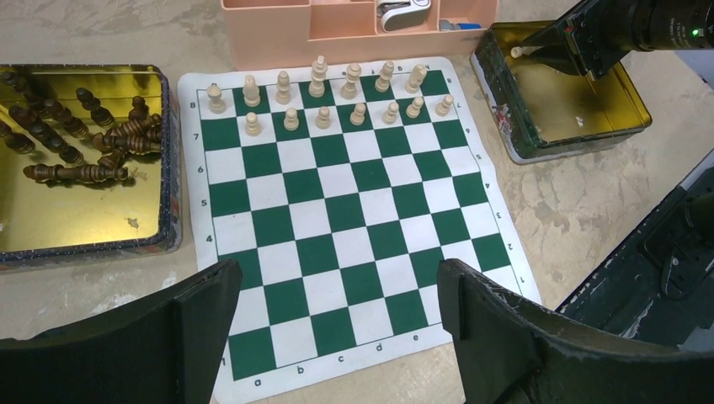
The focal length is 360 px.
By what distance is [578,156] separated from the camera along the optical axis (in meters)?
0.46

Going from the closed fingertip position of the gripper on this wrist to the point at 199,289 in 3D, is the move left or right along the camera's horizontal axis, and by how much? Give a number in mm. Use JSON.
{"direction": "left", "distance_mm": 41}

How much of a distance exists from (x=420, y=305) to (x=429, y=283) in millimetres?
25

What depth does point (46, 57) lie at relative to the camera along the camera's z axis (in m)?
0.37

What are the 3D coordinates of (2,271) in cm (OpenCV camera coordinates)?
(-29.8, 5.4, 29.7)

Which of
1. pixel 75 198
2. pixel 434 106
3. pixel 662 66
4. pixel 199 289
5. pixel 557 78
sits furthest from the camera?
pixel 662 66

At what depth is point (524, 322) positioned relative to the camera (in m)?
0.08

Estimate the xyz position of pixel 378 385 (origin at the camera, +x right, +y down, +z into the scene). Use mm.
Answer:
(15, 164, 328)

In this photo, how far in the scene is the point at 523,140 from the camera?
0.41 metres

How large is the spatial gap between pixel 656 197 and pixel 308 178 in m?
0.45

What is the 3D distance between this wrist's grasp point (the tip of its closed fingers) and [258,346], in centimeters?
21.5

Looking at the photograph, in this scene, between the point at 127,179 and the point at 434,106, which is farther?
the point at 434,106

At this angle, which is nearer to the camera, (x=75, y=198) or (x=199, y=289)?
(x=199, y=289)

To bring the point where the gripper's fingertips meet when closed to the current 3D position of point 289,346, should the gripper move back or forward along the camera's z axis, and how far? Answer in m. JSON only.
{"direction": "forward", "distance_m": 0.176}

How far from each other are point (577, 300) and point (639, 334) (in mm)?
73

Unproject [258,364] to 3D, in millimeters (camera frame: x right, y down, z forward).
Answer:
(-91, 139, 314)

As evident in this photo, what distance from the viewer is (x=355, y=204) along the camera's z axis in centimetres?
38.1

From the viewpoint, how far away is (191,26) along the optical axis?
418 millimetres

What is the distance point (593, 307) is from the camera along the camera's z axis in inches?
15.42

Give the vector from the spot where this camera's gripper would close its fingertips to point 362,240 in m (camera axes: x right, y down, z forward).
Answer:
(0.008, 0.010, 0.221)

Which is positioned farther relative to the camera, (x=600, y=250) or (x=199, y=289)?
(x=600, y=250)

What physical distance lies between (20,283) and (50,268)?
0.02 metres

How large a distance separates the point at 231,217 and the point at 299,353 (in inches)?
5.63

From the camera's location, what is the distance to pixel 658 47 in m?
0.33

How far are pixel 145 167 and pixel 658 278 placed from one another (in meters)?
0.57

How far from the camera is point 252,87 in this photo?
37.6cm

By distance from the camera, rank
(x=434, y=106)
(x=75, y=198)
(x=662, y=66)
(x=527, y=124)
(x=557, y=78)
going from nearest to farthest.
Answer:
(x=75, y=198) → (x=527, y=124) → (x=434, y=106) → (x=557, y=78) → (x=662, y=66)
